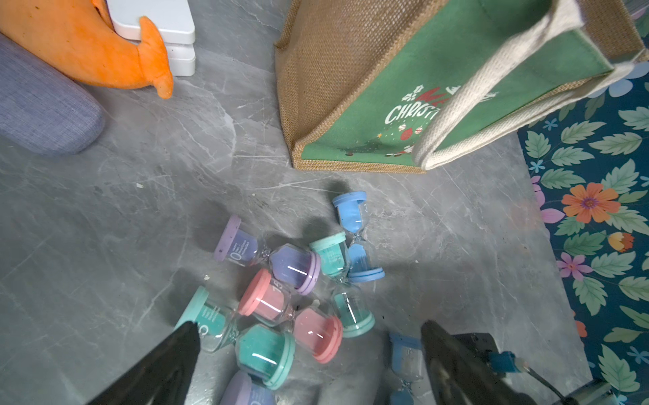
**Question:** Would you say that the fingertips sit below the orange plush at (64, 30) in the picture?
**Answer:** Yes.

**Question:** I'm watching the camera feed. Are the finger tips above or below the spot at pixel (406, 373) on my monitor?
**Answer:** The finger tips appear above the spot at pixel (406, 373) in the shot.

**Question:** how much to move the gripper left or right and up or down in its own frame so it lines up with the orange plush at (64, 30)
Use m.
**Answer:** The in-plane displacement from the gripper axis to the orange plush at (64, 30) amounts to 0.192 meters to the left and 0.122 meters up.

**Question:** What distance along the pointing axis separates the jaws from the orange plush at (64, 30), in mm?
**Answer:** Roughly 150 millimeters.

